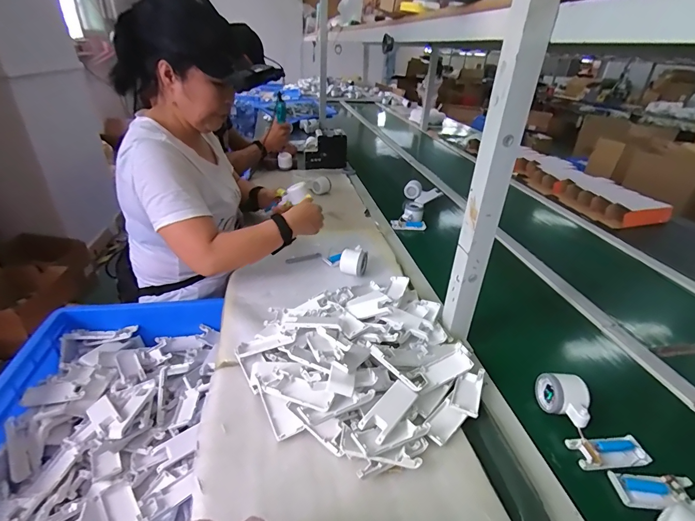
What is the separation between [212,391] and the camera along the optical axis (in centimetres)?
55.7

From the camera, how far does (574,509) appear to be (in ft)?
1.430

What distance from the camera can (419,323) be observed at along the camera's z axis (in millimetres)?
646

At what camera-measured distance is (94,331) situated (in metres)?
0.779

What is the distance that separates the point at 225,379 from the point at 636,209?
1.328 m

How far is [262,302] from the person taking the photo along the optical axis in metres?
0.751

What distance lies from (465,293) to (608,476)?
1.008 ft

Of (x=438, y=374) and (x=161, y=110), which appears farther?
(x=161, y=110)

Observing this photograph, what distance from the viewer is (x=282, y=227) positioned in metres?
0.769

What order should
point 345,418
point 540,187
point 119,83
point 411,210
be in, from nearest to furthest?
point 345,418, point 119,83, point 411,210, point 540,187

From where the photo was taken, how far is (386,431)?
47.5cm

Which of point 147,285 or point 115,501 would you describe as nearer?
point 115,501

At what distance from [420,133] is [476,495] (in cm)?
229.9

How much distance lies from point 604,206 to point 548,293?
0.690 meters

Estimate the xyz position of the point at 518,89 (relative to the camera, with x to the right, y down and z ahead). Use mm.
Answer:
(225, -225, 473)

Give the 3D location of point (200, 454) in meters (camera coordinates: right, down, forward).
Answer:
(-0.190, 0.251, 0.467)

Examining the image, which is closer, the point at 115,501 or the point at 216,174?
the point at 115,501

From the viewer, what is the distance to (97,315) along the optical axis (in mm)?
781

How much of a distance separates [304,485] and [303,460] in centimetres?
3.1

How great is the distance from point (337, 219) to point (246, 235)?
1.409ft

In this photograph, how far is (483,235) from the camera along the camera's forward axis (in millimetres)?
575

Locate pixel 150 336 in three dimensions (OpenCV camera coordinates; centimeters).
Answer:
(-44.9, 17.4, 81.9)

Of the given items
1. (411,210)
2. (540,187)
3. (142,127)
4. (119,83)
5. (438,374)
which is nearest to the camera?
(438,374)
